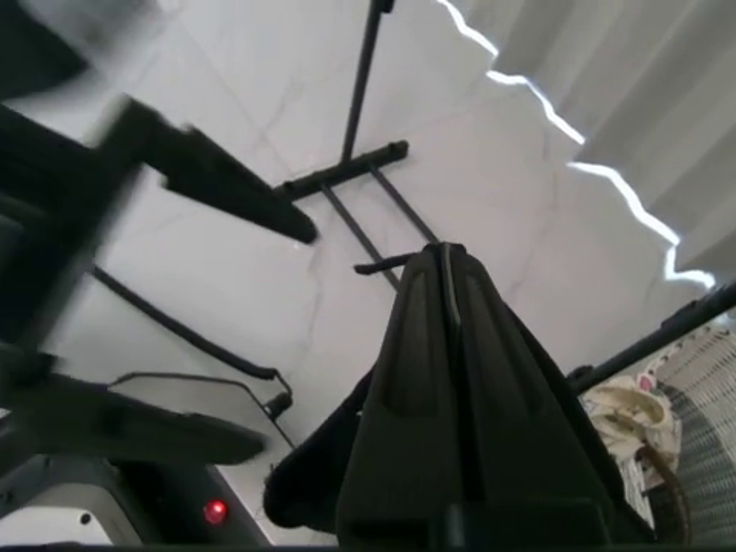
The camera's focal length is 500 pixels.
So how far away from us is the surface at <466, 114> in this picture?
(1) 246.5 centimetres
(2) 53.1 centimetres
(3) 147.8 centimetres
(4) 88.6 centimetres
3
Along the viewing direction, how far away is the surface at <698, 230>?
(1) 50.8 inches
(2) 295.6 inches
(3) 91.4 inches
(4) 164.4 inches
1
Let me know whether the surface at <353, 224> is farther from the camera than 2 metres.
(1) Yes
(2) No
2
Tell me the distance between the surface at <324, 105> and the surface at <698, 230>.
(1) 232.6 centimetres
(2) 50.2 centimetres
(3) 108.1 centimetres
3
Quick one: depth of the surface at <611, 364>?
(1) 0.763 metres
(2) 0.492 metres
1
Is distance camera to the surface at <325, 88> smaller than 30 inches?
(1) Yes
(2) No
2
